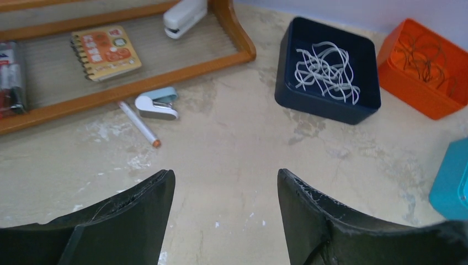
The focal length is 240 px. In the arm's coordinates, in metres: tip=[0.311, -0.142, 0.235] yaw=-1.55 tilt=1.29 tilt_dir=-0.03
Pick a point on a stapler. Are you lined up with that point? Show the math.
Stapler: at (153, 102)
Going straight down, the gripper lands at: (201, 216)
Error right in the picture ≈ -0.089 m
Error up in the picture ≈ 0.167 m
Picture right, in the arm's axes = (cos(yaw), sin(yaw)) = (cos(-1.55), sin(-1.55)) = (0.021, -1.000)
Picture up, in the arm's axes = (-sin(yaw), cos(yaw)) = (1.000, 0.021)
Move = error right × picture right + error up × picture up = -0.089 × (0.021, -1.000) + 0.167 × (1.000, 0.021) = (0.165, 0.093) m
Goal = tip + move = (0.311, -0.142) + (0.165, 0.093) = (0.476, -0.049) m
Distance to move = √(0.165² + 0.093²) = 0.189 m
Lined up (within 0.02 m)? 0.189 ≥ 0.02, so no
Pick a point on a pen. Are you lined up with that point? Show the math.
Pen: at (145, 130)
Going straight down, the gripper lands at: (201, 216)
Error right in the picture ≈ -0.095 m
Error up in the picture ≈ 0.124 m
Picture right, in the arm's axes = (cos(yaw), sin(yaw)) = (cos(-1.55), sin(-1.55)) = (0.021, -1.000)
Picture up, in the arm's axes = (-sin(yaw), cos(yaw)) = (1.000, 0.021)
Move = error right × picture right + error up × picture up = -0.095 × (0.021, -1.000) + 0.124 × (1.000, 0.021) = (0.122, 0.098) m
Goal = tip + move = (0.311, -0.142) + (0.122, 0.098) = (0.433, -0.044) m
Distance to move = √(0.122² + 0.098²) = 0.156 m
Lined up (within 0.02 m)? 0.156 ≥ 0.02, so no
